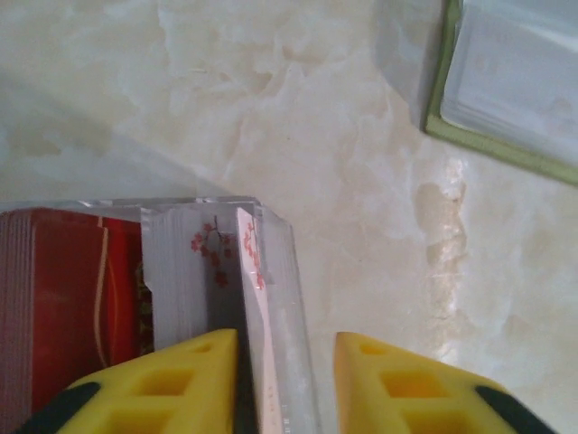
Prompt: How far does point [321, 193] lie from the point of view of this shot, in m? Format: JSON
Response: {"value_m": 0.164}

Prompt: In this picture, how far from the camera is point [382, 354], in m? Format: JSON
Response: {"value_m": 0.077}

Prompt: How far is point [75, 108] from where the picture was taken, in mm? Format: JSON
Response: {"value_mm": 157}

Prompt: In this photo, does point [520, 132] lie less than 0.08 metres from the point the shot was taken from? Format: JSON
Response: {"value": false}

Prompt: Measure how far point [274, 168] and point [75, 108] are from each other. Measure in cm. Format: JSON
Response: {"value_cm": 9.2}

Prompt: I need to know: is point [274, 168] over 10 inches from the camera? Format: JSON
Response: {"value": false}

